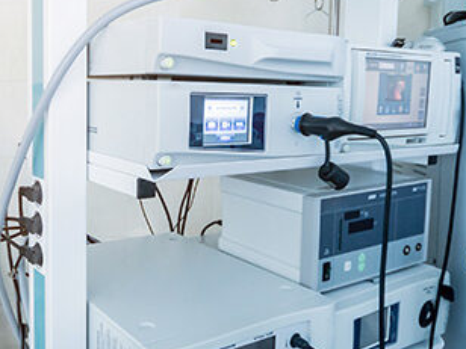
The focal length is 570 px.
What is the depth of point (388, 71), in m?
1.025
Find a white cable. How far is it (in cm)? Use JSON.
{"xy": [120, 12], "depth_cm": 85.5}
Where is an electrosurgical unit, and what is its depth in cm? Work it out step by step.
Pixel: (215, 53)
Edge pixels: (91, 47), (345, 56)
Apparent span = √((345 - 91)² + (56 - 47)²) = 254 px
Physical span ≈ 38.3 cm
Distance = focal length · physical span / apparent span = 570 · 38.3 / 254 = 85.9 cm
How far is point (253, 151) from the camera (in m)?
0.905
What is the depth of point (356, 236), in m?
1.049
